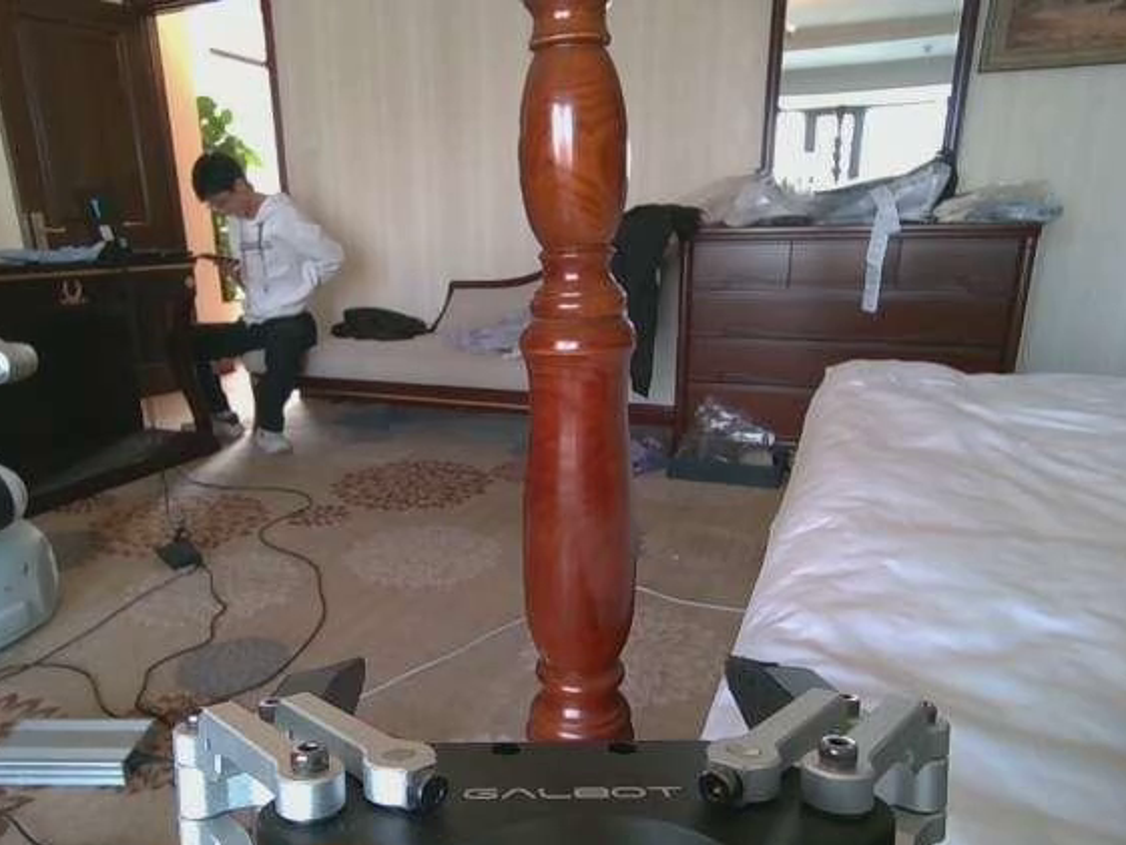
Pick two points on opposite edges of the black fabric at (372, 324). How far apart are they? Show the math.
Actual size ≈ 43.0 cm
Opposite edges: (338, 324), (424, 324)
Apparent size = 424 - 338 = 86 px
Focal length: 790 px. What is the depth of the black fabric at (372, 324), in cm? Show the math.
Depth = focal length × actual size / apparent size = 790 × 43.0 / 86 = 395.0 cm
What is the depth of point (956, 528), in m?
0.73
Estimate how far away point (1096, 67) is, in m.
2.76
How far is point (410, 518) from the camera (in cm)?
260.7
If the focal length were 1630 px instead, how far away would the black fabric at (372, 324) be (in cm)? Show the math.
Depth = focal length × actual size / apparent size = 1630 × 43.0 / 86 = 815.0 cm
